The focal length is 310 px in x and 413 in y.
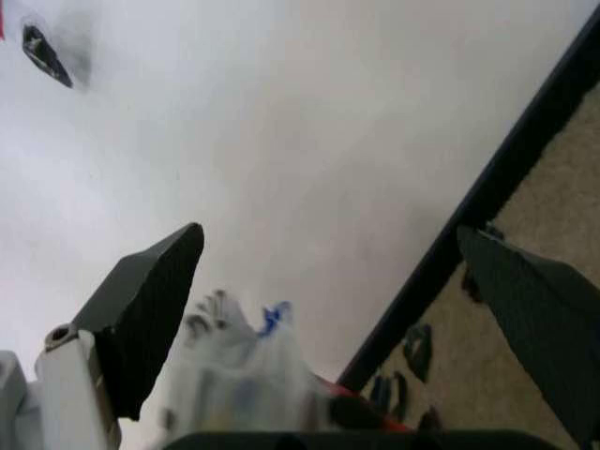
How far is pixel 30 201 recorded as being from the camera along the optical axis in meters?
0.498

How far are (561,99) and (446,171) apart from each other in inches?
5.44

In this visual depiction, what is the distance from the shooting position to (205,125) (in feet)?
1.385

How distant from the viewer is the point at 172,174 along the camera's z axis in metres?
0.457

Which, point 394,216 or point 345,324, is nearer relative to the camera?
point 394,216

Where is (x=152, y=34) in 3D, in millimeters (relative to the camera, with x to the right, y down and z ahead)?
(-180, -181, 381)

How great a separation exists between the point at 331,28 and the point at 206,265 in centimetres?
33.7

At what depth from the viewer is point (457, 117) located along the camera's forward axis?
390 millimetres

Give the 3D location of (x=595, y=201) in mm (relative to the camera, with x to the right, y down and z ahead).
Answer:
(318, -20, 320)

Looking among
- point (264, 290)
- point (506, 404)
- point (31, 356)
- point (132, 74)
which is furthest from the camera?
point (31, 356)

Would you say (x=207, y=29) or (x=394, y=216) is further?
(x=394, y=216)

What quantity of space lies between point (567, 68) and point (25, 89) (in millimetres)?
697

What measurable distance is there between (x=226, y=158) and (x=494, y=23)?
0.356 metres

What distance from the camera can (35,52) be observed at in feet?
1.214

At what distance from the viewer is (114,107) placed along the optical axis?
42.2 cm

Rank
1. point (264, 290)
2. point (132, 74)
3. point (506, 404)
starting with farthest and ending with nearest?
point (264, 290), point (132, 74), point (506, 404)

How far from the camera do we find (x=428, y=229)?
0.457 meters

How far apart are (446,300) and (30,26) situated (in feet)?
2.047

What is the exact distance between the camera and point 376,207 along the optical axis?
450 mm

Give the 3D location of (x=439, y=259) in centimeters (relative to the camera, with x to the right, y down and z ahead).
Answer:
(22.1, 3.8, 46.8)

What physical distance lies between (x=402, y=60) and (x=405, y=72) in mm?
12

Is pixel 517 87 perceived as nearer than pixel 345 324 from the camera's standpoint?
Yes

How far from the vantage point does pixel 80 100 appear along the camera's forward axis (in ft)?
1.389
